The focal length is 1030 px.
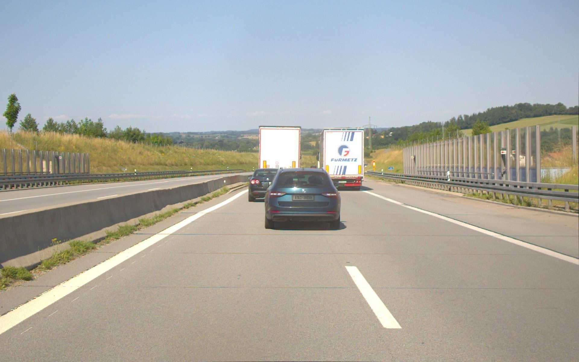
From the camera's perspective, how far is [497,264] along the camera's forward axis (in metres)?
16.0

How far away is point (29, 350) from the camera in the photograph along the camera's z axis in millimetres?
8373

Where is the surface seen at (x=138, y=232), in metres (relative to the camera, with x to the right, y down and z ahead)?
(-3.21, 1.18, 22.28)

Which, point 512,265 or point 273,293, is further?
point 512,265

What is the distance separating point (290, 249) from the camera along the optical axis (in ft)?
61.0

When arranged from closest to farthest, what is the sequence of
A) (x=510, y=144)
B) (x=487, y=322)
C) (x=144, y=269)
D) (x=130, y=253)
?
(x=487, y=322) → (x=144, y=269) → (x=130, y=253) → (x=510, y=144)

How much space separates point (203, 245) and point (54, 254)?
3.93 metres

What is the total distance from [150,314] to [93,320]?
0.63 meters

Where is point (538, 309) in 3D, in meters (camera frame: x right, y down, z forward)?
(2.68, 1.40, 11.03)

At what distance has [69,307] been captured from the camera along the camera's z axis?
10934mm

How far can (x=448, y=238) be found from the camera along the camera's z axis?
21658 millimetres

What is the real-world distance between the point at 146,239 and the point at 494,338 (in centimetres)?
1236

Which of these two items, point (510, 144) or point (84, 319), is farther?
point (510, 144)

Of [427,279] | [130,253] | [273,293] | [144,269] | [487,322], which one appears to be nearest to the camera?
[487,322]

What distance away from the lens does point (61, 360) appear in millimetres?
8019

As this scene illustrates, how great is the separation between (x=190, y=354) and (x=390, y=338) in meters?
1.90

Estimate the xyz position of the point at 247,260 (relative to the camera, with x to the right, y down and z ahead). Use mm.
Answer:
(-631, 1310, 16379)

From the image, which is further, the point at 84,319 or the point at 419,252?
the point at 419,252

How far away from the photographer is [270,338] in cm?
905

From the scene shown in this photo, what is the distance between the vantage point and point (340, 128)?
64.6 metres

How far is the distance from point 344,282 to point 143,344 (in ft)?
16.7

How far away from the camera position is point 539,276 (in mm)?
14297

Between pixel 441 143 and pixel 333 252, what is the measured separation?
62054mm
